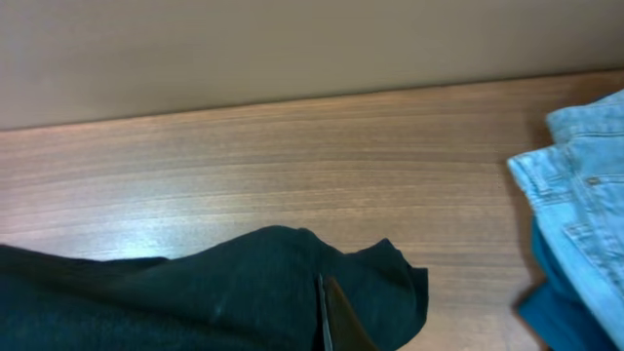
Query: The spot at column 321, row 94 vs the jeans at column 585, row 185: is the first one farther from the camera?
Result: yes
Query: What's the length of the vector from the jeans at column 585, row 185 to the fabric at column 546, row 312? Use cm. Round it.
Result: 14
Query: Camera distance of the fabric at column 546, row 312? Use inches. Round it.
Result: 12
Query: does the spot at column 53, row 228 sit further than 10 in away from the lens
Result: yes
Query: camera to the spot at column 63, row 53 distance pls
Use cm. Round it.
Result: 36
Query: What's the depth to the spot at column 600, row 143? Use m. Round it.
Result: 0.33
